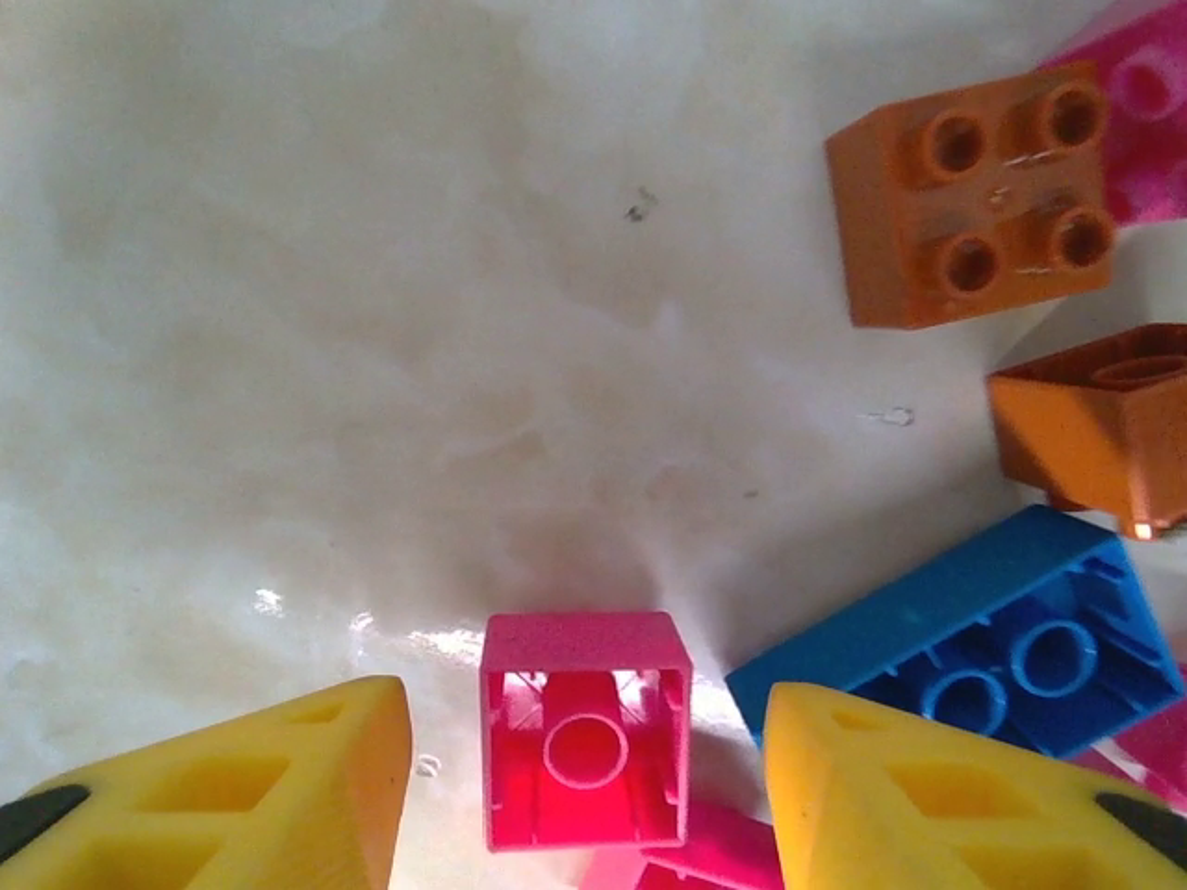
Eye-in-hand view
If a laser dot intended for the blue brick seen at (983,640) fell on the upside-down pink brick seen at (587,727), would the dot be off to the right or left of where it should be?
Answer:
Left.
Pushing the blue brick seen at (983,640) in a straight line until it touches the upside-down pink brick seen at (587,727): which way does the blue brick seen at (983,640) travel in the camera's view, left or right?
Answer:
Left.
